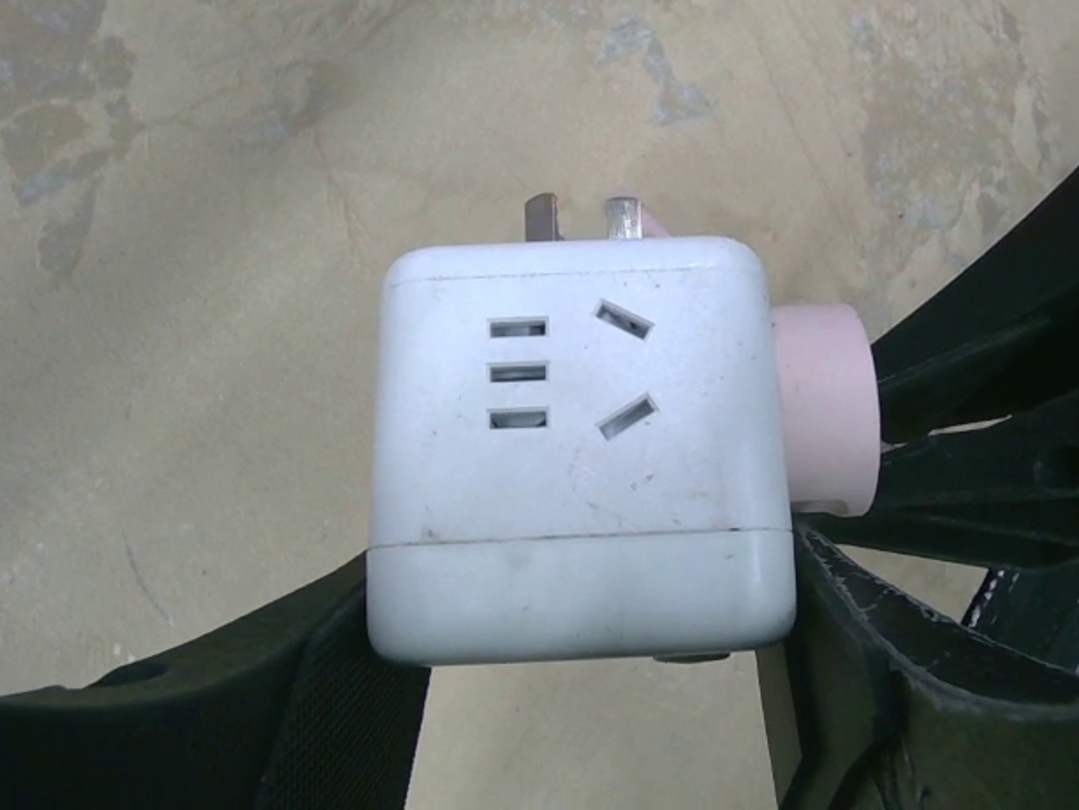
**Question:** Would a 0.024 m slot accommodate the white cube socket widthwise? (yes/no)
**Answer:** No.

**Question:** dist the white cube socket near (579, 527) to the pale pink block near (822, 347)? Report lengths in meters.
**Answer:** 0.048 m.

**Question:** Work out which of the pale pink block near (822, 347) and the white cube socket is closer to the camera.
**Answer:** The white cube socket.

